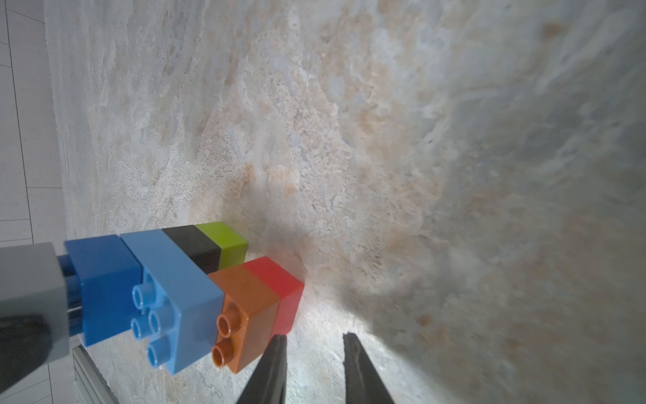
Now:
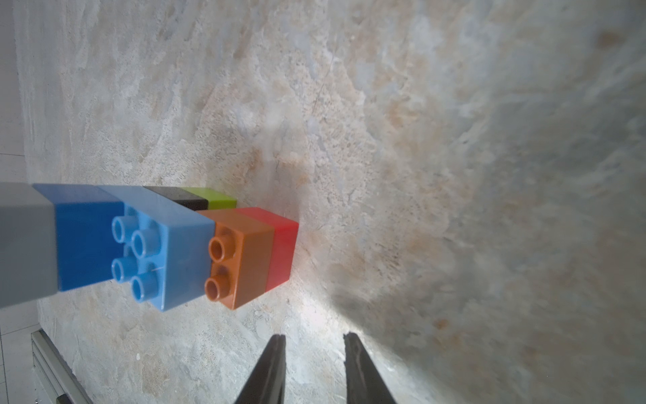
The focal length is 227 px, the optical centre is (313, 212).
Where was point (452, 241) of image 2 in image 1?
[428, 238]
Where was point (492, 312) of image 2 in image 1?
[471, 306]
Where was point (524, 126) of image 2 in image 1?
[482, 121]
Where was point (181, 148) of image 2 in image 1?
[186, 170]
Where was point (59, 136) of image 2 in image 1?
[88, 168]
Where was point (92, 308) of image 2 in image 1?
hidden
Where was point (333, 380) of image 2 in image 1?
[330, 381]
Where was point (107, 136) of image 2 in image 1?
[126, 164]
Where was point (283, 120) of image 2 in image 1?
[270, 136]
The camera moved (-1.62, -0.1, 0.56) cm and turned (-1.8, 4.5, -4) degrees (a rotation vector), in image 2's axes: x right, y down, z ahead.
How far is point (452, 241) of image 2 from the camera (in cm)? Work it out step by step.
In image 1: (428, 238)
Lens distortion: small
With the camera's turn undone = (428, 238) rotated by (1.8, -4.5, 4) degrees = (404, 237)
Parallax in x = 404 − 452 = -48 px
Pixels from centre = 404 − 313 = 91 px
Depth = (focal length × move right − pixels from centre × move ahead) / parallax = (227 × (-1.62) − 91 × 0.56) / (-48) = (-367.74 − 50.96) / (-48) = -418.7 / (-48) = 8.7 cm
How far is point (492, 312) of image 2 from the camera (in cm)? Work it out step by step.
In image 1: (471, 306)
Lens distortion: small, but non-square pixels can throw off triangulation
Depth by eye ≈ 8.2 cm
